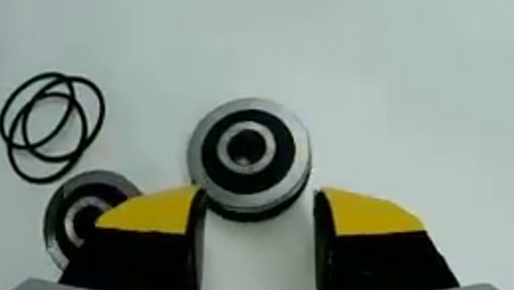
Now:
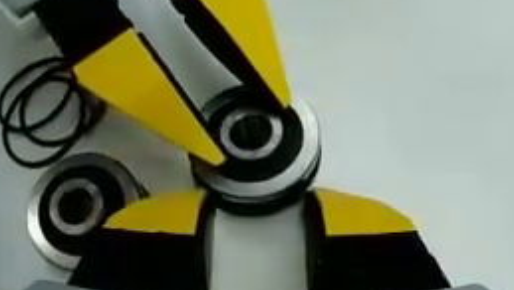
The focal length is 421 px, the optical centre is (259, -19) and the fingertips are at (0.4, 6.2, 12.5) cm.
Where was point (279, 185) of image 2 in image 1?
[273, 196]
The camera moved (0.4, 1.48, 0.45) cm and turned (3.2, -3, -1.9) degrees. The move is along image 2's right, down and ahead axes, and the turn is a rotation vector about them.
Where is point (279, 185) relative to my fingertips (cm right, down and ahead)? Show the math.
Same point in image 1: (273, 196)
Lens distortion: too large to triangulate
Estimated depth: about 11.2 cm
Right of the camera: about 0.6 cm
Down from the camera: about 5.9 cm
Offset = (right, down, depth) - fingertips = (0.6, 5.9, 11.2) - (0.4, 6.2, 12.5) = (0.2, -0.3, -1.3) cm
Between the fingers? yes
